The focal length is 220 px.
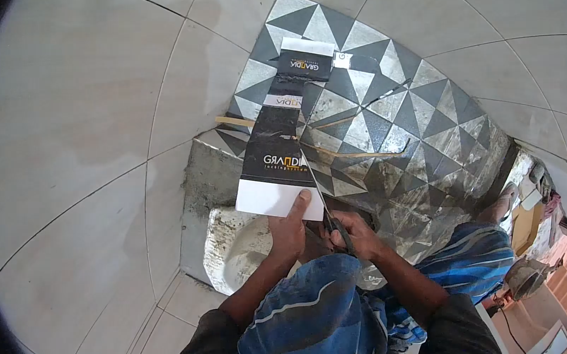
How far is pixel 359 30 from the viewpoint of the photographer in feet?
1.699

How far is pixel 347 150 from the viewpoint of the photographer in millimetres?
669

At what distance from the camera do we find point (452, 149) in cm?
61.2

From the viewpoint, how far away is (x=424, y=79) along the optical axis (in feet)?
1.779

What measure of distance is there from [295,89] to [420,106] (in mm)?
413

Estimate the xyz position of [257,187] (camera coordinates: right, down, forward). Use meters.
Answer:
(-0.045, 0.018, 0.385)

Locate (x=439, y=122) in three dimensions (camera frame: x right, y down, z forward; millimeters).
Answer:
(532, -182, 588)

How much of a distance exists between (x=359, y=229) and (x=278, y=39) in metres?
0.561

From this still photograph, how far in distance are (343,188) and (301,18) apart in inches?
20.73

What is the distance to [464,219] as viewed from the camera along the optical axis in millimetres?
710

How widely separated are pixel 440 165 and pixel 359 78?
44.1 cm

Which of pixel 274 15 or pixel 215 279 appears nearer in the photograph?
pixel 274 15

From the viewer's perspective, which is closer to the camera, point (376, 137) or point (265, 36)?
point (265, 36)

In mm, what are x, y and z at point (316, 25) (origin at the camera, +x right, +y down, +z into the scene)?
(91, -455, 532)

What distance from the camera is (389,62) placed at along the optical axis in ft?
1.786

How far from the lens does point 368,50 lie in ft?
1.778

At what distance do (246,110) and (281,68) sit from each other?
16.8 cm

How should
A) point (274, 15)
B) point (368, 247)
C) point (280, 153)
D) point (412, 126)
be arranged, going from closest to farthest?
point (368, 247) < point (280, 153) < point (274, 15) < point (412, 126)

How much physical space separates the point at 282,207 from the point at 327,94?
405mm

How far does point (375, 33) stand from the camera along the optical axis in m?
0.514

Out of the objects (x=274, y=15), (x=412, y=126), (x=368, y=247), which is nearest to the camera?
(x=368, y=247)

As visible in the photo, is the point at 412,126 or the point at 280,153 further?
the point at 412,126

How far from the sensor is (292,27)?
0.543 metres
